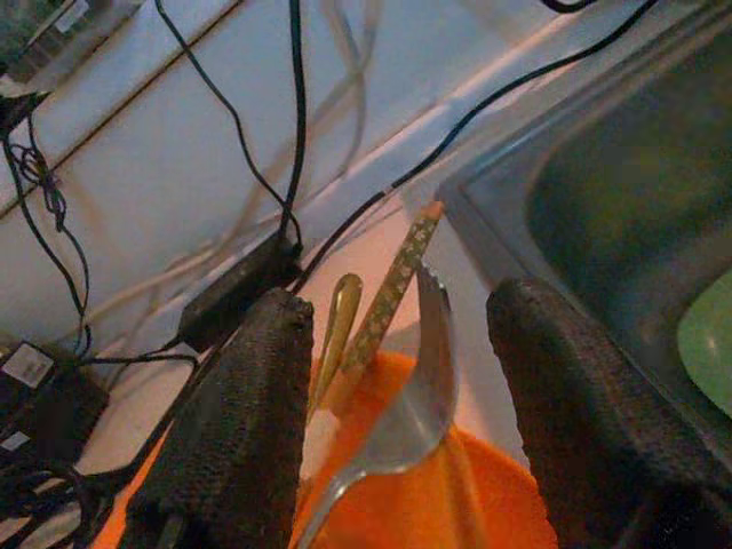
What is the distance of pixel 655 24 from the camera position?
359 mm

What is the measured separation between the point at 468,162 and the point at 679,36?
0.563 feet

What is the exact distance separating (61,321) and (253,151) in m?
0.289

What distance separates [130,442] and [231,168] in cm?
25.6

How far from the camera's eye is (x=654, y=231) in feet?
1.190

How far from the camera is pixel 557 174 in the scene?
328 millimetres

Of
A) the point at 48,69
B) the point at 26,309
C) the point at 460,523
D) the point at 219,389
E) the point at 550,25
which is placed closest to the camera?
the point at 219,389

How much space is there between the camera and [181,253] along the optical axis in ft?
1.496

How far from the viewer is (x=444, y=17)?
0.376 metres

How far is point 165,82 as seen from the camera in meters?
0.367

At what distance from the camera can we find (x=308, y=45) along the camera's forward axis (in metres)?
0.364

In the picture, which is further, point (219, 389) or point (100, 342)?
point (100, 342)

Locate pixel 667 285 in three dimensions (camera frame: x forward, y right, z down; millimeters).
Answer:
(369, 236, 7)

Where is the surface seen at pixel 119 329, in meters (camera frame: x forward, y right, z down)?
(0.494, -0.271, 0.058)

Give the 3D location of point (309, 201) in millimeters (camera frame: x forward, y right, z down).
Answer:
(443, -60, -71)

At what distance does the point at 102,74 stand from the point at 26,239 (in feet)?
0.608

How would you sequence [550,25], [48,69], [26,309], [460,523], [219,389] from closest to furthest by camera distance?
[219,389] → [460,523] → [48,69] → [550,25] → [26,309]

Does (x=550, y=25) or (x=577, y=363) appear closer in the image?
(x=577, y=363)

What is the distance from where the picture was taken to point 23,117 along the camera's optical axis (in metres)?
0.369

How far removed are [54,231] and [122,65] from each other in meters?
0.177

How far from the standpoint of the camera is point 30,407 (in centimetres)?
43.2
